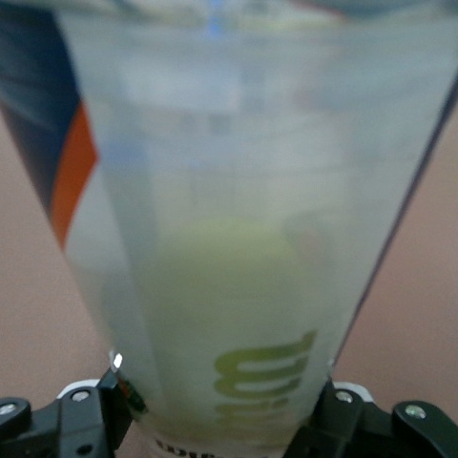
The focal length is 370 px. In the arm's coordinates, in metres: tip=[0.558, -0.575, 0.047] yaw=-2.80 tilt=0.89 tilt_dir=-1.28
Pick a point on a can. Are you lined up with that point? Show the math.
Can: at (232, 210)
Spot straight below the gripper: (222, 412)
Error right in the picture ~ 0.003 m
Error up in the picture ~ -0.028 m (as if seen from straight overhead; perspective puts the point's pixel above the landing spot)
Picture right, in the arm's axes = (cos(yaw), sin(yaw)) = (cos(-2.80), sin(-2.80)) = (-0.942, -0.335)
Picture up, in the arm's axes = (-sin(yaw), cos(yaw)) = (0.335, -0.942)
Move = error right * picture right + error up * picture up = 0.003 * (-0.942, -0.335) + (-0.028) * (0.335, -0.942) = (-0.012, 0.025) m
Target = tip + move = (0.558, -0.575) + (-0.012, 0.025) = (0.546, -0.550) m
Length of the move = sqrt((-0.012)**2 + 0.025**2) = 0.028 m
Lined up (within 0.02 m)? 0.028 >= 0.02, so no
